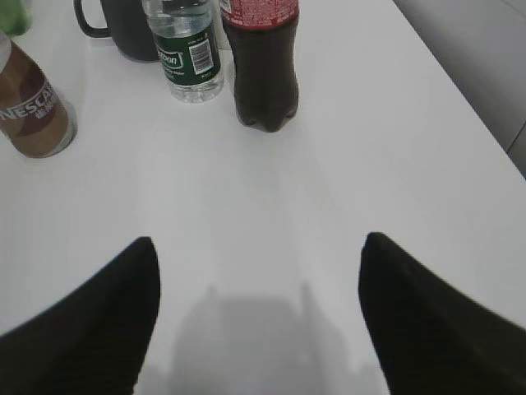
<question>After a 16cm push forward along its pointing axis, is the end effector still shy of the bottle seen at (31,104)? Format: JSON</question>
<answer>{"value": true}</answer>
<question>Is the bottle seen at (31,104) found on the right side of the jaws from the camera's view? Format: JSON</question>
<answer>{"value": false}</answer>
